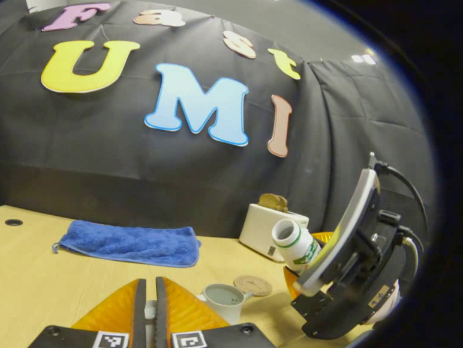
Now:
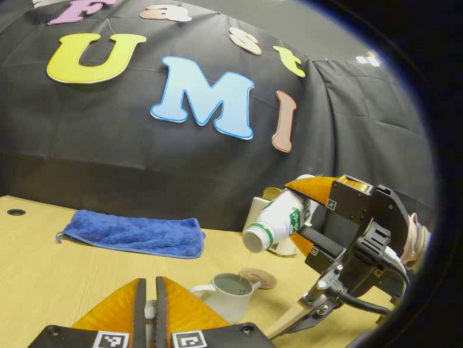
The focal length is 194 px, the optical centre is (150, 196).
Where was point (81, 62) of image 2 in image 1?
[75, 71]
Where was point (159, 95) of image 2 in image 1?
[153, 104]
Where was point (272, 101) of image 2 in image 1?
[267, 106]
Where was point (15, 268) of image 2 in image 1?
[13, 278]
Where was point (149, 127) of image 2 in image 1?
[143, 136]
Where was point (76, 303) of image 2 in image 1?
[72, 312]
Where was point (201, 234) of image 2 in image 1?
[196, 242]
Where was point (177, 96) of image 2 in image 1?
[171, 104]
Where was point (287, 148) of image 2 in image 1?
[283, 153]
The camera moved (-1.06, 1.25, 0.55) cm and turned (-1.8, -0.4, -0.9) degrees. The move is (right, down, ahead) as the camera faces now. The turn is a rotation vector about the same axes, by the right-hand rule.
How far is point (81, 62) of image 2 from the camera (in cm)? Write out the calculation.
In image 1: (75, 71)
Lens distortion: too large to triangulate
Estimated depth ≈ 49.7 cm
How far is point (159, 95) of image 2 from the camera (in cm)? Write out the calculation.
In image 1: (153, 104)
Lens distortion: too large to triangulate
Estimated depth ≈ 59.4 cm
